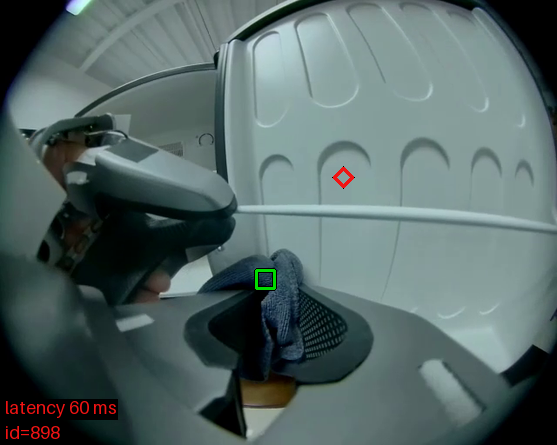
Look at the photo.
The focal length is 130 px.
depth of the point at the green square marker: 4 inches
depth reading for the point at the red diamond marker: 4 inches
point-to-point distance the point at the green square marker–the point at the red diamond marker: 4 inches
